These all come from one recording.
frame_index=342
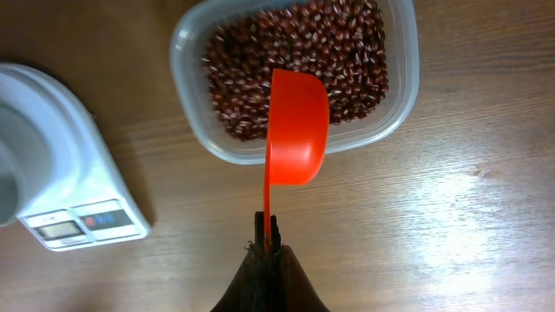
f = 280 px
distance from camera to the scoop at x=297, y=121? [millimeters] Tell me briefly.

116 mm, roughly.

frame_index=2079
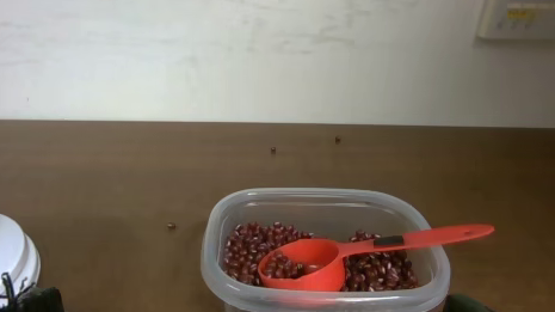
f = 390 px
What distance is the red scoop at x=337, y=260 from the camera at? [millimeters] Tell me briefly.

Its depth is about 258 mm.

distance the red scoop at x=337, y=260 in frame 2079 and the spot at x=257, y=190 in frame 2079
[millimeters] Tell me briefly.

About 90 mm, straight-line.

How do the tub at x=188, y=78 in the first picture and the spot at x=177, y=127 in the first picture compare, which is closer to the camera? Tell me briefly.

It looks like the tub at x=188, y=78 in the first picture is nearer.

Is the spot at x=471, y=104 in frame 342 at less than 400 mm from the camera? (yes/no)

yes

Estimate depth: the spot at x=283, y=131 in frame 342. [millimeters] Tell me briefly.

The camera is 116 mm from the spot at x=283, y=131 in frame 342.

